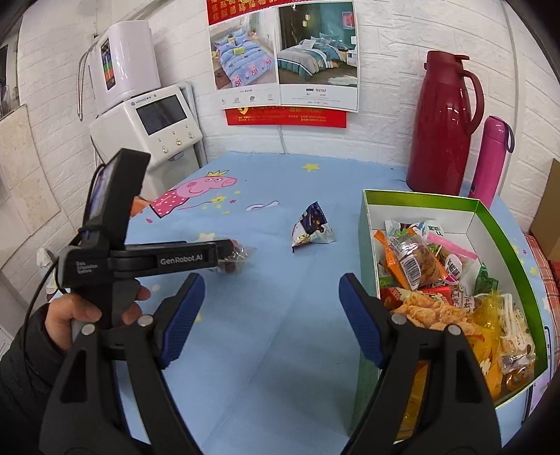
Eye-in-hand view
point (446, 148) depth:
0.285 m
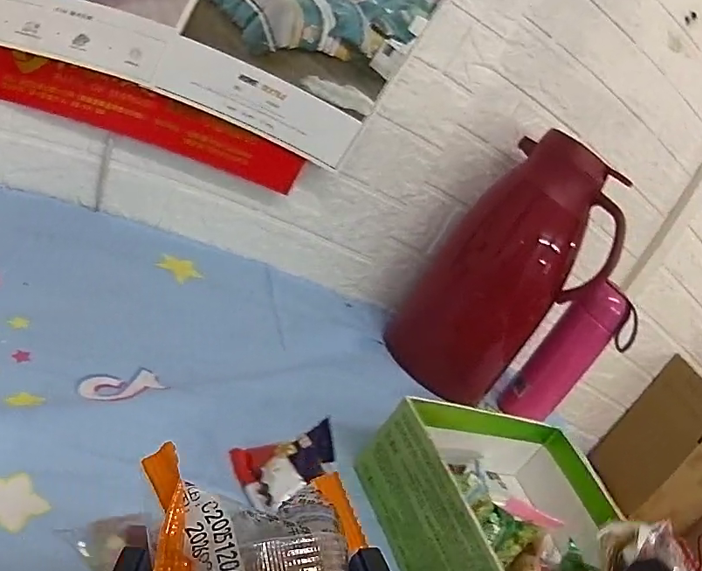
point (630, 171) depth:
0.630 m
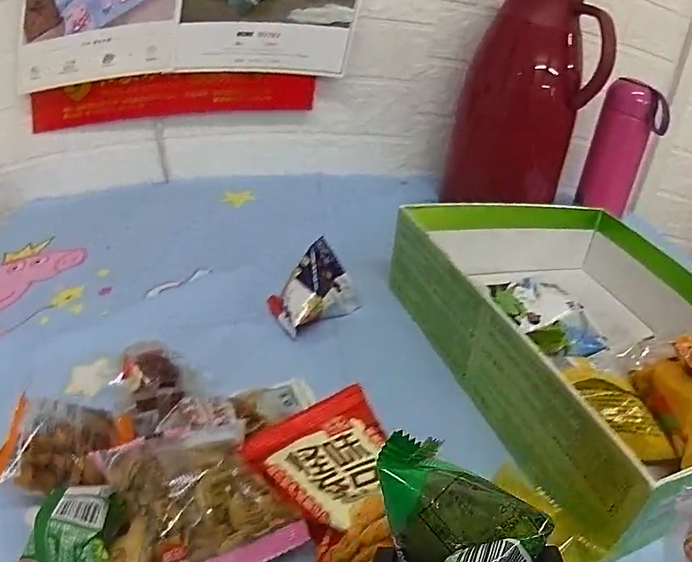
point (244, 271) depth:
0.445 m
